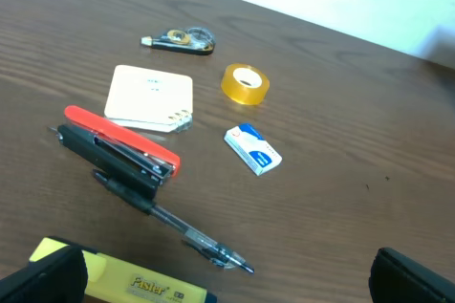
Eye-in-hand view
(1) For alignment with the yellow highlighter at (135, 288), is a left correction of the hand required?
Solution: Yes.
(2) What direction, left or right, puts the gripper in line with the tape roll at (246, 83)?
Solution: Right.
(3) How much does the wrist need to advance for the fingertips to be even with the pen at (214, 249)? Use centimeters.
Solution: Around 10.3 centimeters.
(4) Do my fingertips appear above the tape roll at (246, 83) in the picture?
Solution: No.
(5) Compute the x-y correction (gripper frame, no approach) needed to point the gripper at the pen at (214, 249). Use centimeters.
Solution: Left: 0.8 centimeters, down: 9.1 centimeters.
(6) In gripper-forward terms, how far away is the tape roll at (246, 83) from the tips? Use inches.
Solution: Around 11.4 inches.
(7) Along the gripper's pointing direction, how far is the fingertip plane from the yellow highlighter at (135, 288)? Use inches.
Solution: Around 2.5 inches.
